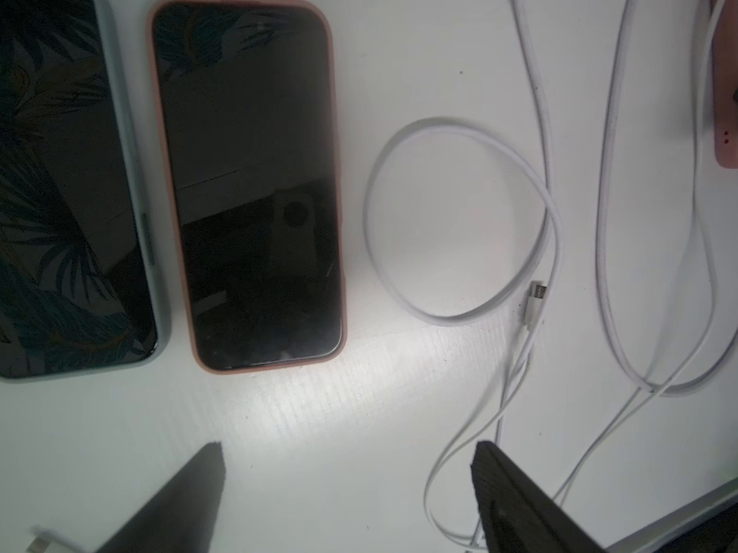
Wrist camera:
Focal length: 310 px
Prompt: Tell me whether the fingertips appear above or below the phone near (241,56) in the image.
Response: below

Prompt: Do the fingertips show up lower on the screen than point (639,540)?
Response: no

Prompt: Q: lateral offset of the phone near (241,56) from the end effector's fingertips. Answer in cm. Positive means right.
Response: -4

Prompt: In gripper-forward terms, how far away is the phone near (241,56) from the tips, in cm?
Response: 9

